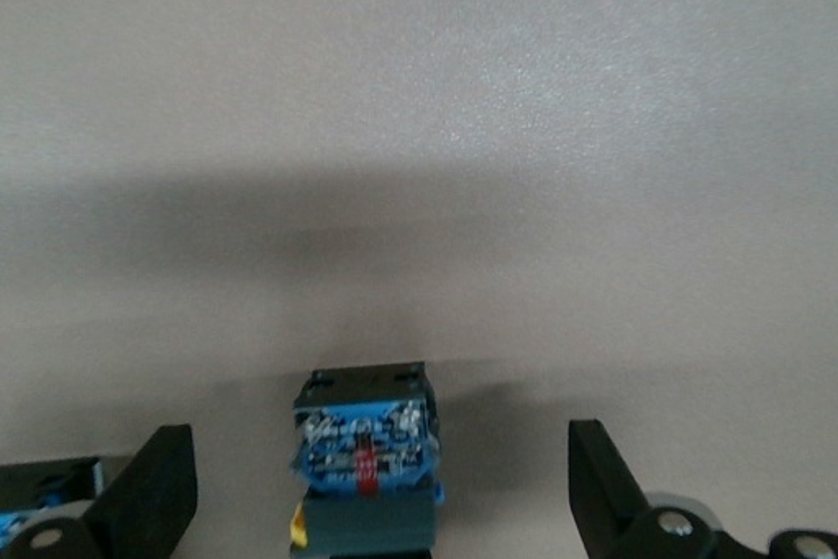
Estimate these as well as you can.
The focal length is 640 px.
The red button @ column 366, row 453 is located 0.6 inches from the end effector's fingertips.
